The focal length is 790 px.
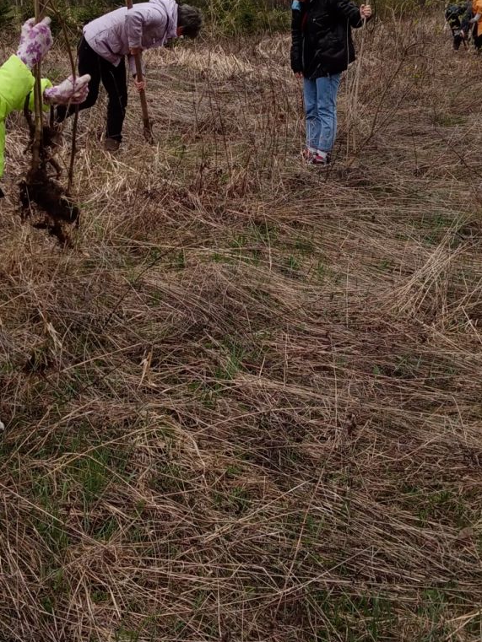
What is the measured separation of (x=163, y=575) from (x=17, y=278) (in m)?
1.99

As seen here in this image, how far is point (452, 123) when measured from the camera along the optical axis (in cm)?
799

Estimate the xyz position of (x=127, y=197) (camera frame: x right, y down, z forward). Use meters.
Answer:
(-0.71, -0.77, 4.84)

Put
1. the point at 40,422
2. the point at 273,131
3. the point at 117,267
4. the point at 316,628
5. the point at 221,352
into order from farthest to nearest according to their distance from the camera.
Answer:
the point at 273,131
the point at 117,267
the point at 221,352
the point at 40,422
the point at 316,628

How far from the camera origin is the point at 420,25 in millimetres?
12858

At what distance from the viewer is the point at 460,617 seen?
2.01m

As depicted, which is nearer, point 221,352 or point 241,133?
point 221,352

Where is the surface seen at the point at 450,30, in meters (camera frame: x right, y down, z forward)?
(3.93, -5.44, 14.46)

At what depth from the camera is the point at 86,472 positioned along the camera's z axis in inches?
98.1

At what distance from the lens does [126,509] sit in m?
2.36

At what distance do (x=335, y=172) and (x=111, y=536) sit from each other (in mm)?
4082

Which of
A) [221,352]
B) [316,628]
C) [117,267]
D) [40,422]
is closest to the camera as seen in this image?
[316,628]

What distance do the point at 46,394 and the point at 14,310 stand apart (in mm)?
731

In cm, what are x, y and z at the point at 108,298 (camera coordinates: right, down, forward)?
(-60, -11, 359)

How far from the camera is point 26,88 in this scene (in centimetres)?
210

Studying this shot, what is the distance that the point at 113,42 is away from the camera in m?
5.51

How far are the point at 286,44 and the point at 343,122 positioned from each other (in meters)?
5.89

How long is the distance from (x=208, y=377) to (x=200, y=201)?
211cm

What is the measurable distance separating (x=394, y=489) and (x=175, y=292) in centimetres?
149

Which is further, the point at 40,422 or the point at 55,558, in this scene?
the point at 40,422

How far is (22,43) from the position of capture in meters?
2.30

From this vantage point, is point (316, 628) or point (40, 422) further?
point (40, 422)

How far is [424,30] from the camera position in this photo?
12218 mm
